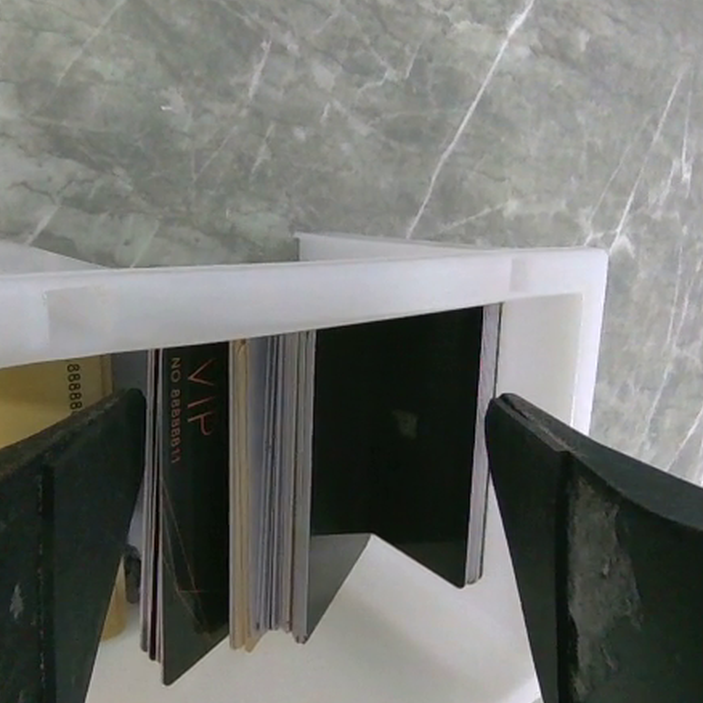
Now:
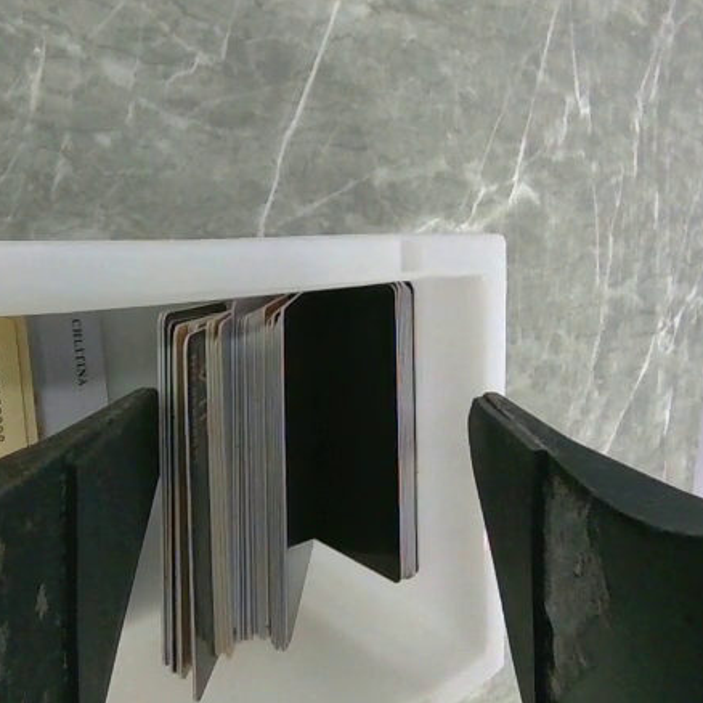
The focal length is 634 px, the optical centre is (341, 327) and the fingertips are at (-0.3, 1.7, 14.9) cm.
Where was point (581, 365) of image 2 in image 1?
[641, 416]
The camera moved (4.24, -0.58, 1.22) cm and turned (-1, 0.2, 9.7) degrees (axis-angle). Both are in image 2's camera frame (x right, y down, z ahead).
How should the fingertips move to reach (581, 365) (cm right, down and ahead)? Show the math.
Match in image 1: (641, 416)
Lens distortion: small
With the camera's turn undone = (641, 416) rotated by (1, -0.2, -9.7) degrees = (648, 353)
Disparity in x = 648 - 581 = 67 px
Pixels from centre = 648 - 341 = 307 px
Depth = (focal length * move right - pixels from centre * move ahead) / disparity = (634 * 4.24 - 307 * 1.22) / 67 = (2688.16 - 374.54) / 67 = 2313.62 / 67 = 34.5 cm
Right of the camera = (x - centre x) * depth / focal length = (581 - 341) * 34.5 / 634 = 13.1 cm
Down from the camera = (y - centre y) * depth / focal length = (365 - 327) * 34.5 / 634 = 2.1 cm
Offset = (right, down, depth) - fingertips = (13.1, 2.1, 34.5) - (-0.3, 1.7, 14.9) = (13.4, 0.4, 19.6) cm
Is that point where the fingertips would close? no
